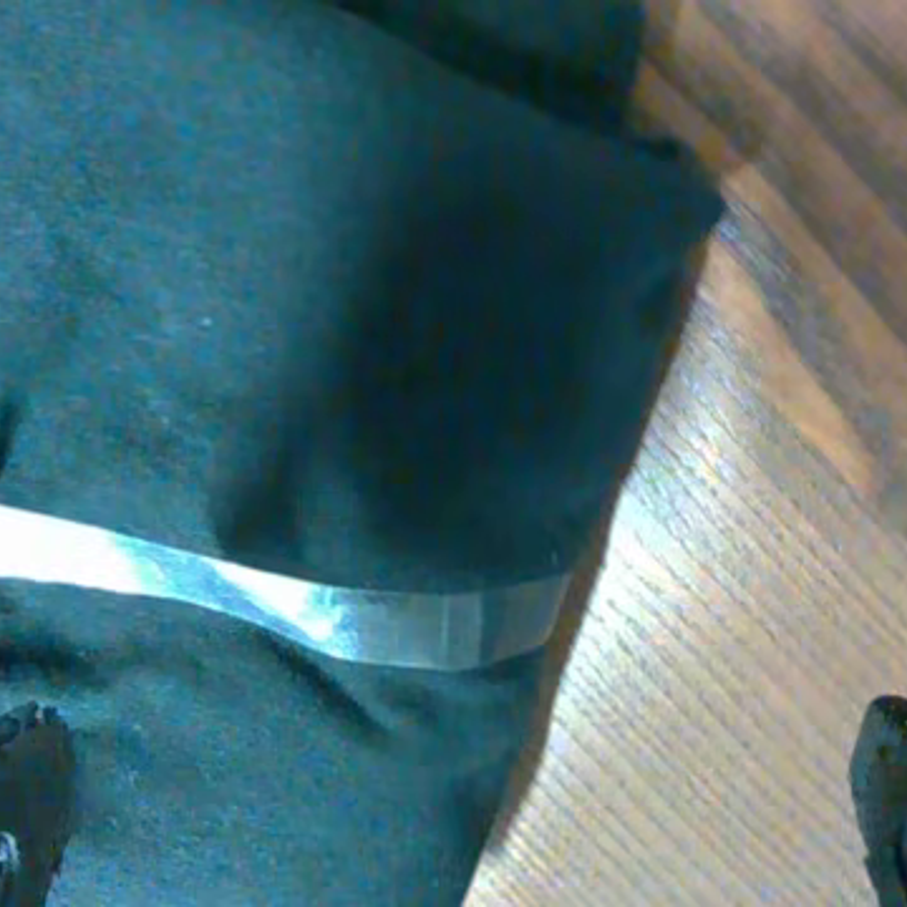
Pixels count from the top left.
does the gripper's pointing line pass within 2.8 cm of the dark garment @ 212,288 No
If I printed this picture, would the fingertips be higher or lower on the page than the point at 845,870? Higher
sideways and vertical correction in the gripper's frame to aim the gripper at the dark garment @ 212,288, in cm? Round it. 3 left, then 4 up
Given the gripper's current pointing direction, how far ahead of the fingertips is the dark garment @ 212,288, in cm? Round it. 4
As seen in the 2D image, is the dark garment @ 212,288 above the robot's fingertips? Yes
